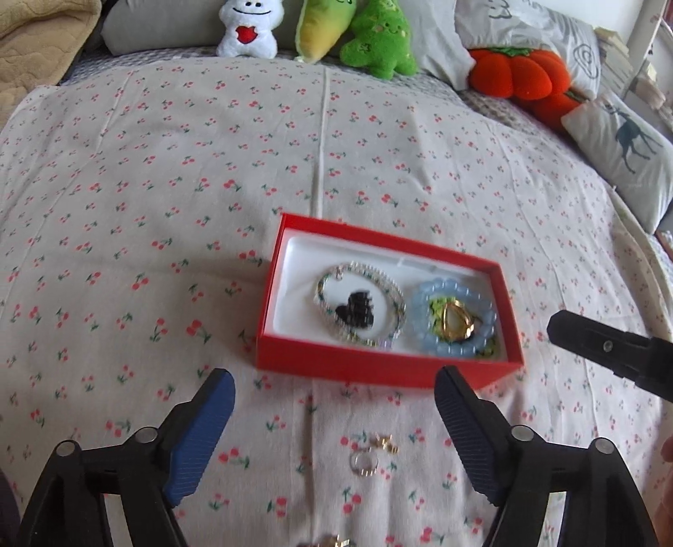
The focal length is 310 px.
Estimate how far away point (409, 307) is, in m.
0.21
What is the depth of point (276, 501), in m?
0.15
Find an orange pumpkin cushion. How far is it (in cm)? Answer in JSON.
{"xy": [517, 78], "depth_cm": 56.8}
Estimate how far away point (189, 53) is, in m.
0.47
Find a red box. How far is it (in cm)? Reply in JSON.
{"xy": [379, 370], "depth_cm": 18.5}
